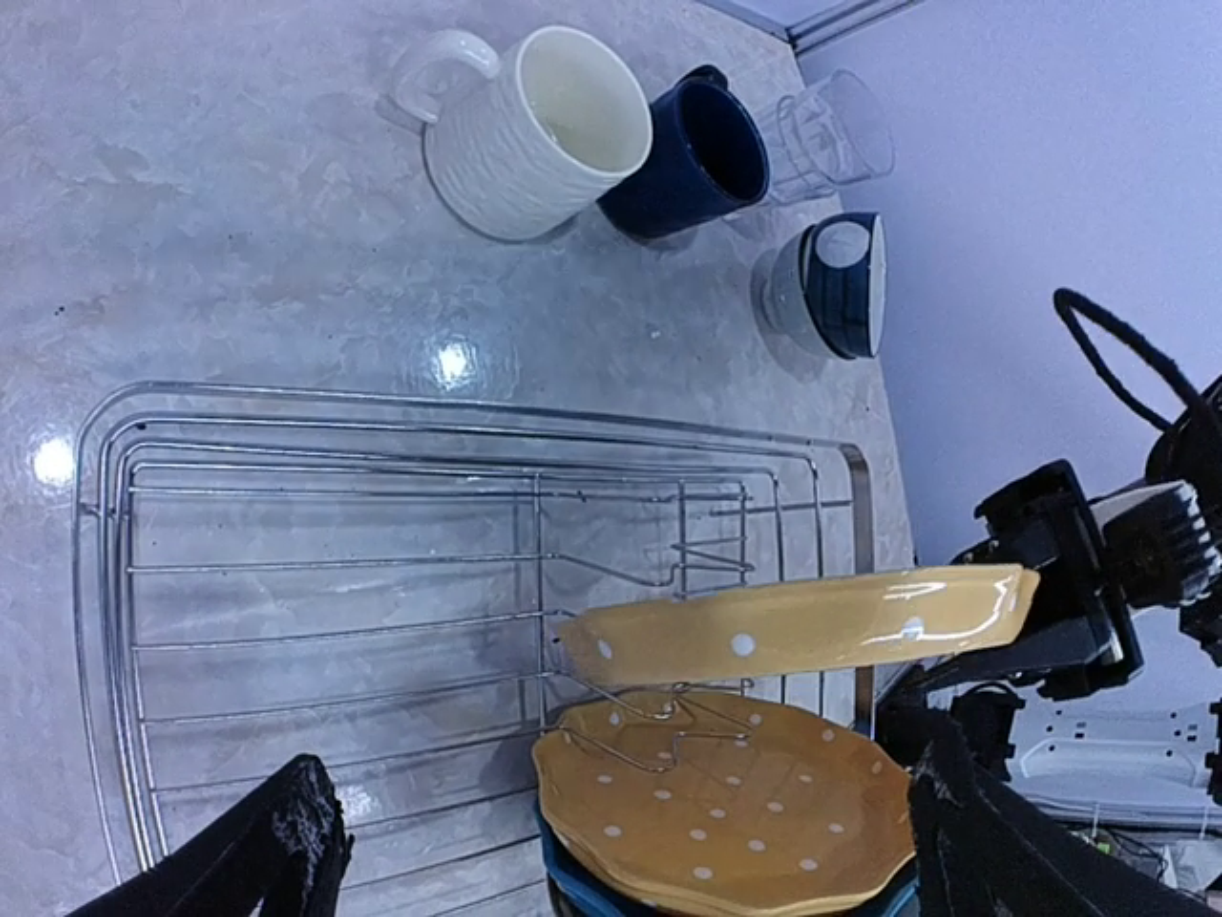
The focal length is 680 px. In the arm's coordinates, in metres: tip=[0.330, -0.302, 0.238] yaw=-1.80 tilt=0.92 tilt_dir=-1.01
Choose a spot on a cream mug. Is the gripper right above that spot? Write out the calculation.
Cream mug: pixel (535, 125)
Where the gripper would land: (264, 640)
Gap right in the image ≈ 0.082 m
Gap up in the image ≈ 0.231 m
Image right, in the arm's axes = (cos(yaw), sin(yaw)) = (cos(-1.80), sin(-1.80)) = (-0.227, -0.974)
Image up, in the arm's axes = (-sin(yaw), cos(yaw)) = (0.974, -0.227)
Move = gap right · image right + gap up · image up = 0.082 · (-0.227, -0.974) + 0.231 · (0.974, -0.227) = (0.206, -0.132) m
Target = tip + move = (0.330, -0.302) + (0.206, -0.132) = (0.536, -0.434) m
Length of the move = √(0.206² + (-0.132)²) = 0.245 m
Lined up (within 0.02 m)? 0.245 ≥ 0.02, so no
